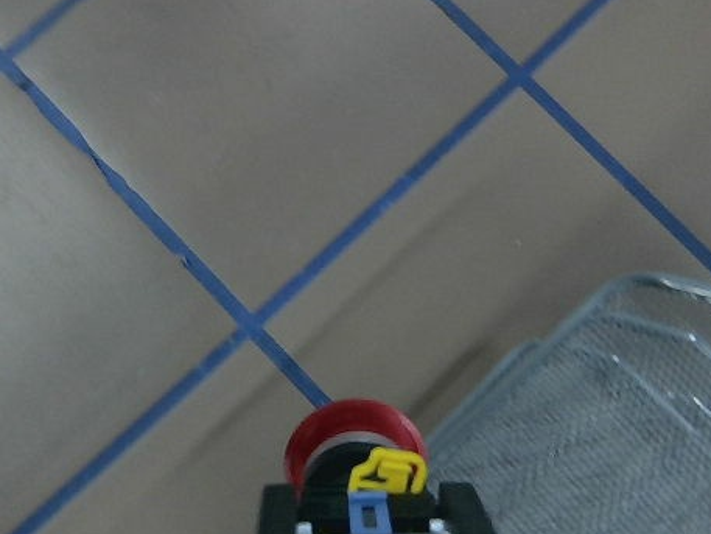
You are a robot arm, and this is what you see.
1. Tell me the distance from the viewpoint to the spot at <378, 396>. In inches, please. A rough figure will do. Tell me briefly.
The spot at <378, 396> has a depth from the camera of 17in.
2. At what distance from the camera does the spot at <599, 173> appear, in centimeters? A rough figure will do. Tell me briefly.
From the viewpoint of this photo, the spot at <599, 173> is 47cm away.
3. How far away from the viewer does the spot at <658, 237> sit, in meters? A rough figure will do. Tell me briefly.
The camera is separated from the spot at <658, 237> by 0.47m.
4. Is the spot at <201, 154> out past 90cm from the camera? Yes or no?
No.
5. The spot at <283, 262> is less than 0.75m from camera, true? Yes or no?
Yes.
